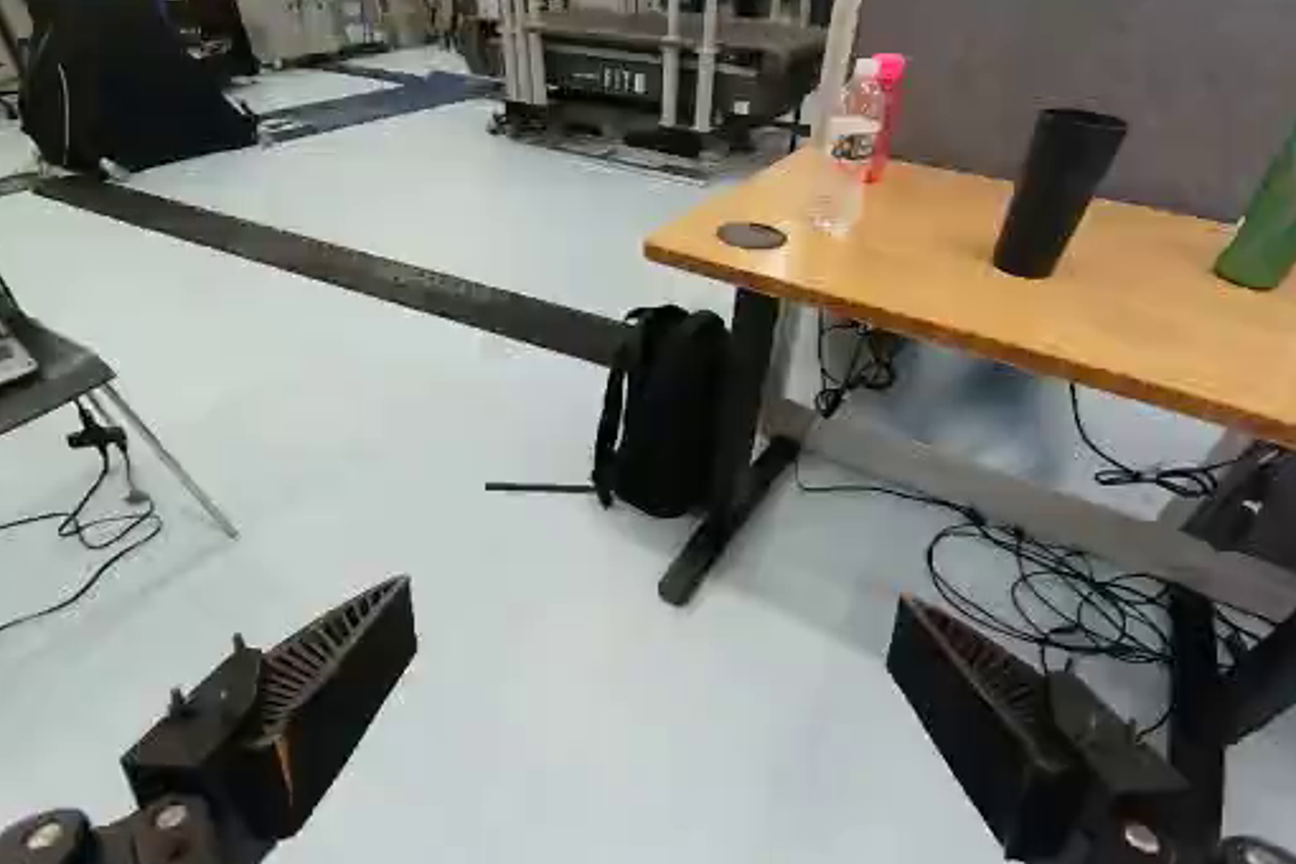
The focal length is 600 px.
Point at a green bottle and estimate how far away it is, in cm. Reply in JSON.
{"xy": [1279, 224], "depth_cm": 67.2}
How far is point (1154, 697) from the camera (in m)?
1.063
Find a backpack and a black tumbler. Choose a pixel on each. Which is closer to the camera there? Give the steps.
Backpack: pixel (664, 390), depth ≈ 119.3 cm
Black tumbler: pixel (1076, 141), depth ≈ 61.2 cm
Comparison: 61.2 < 119.3
Closer to the camera: black tumbler
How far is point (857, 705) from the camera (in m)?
1.032
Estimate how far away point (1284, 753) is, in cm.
96.7
